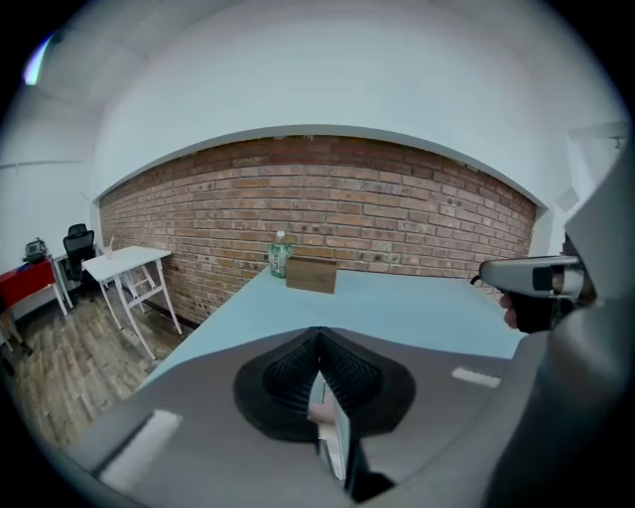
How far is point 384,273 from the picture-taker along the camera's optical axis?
2.514ft

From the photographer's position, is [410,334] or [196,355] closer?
[196,355]

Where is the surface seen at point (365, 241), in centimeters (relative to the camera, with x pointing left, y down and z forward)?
(-24.6, -6.3, 73.5)

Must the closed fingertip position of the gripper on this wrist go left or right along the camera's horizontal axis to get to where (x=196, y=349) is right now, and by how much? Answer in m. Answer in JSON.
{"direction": "left", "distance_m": 0.284}

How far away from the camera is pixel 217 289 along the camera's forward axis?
922 mm

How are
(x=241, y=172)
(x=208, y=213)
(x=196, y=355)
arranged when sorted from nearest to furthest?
(x=196, y=355) → (x=241, y=172) → (x=208, y=213)

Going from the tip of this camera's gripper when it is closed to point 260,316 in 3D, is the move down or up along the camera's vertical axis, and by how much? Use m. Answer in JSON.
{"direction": "down", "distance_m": 0.129}

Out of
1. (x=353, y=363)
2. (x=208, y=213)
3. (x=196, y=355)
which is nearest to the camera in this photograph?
(x=353, y=363)

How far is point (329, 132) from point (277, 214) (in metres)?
0.468

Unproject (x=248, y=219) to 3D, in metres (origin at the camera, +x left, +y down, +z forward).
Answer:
(0.375, -0.188, 0.768)

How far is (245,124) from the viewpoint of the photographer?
0.511m

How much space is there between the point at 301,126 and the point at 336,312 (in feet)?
2.420

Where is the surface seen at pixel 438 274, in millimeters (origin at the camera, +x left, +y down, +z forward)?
(-710, 120, 733)

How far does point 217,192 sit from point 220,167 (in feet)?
0.499

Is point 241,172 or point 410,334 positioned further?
point 241,172

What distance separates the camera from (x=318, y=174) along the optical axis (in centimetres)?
67.2

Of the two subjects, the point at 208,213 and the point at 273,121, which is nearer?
the point at 273,121

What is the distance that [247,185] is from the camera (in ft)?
2.359

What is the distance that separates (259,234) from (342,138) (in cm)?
65.4

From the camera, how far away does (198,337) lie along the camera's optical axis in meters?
0.287

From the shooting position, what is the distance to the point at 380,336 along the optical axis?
1.153 ft

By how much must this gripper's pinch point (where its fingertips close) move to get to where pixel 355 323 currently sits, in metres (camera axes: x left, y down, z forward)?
(-0.104, 0.150, 0.292)

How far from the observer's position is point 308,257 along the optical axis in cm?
78.7

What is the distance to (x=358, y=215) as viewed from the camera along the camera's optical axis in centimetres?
70.6

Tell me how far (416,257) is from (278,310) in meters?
0.734

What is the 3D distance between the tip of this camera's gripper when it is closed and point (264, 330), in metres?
0.318

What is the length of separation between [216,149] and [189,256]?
0.747m
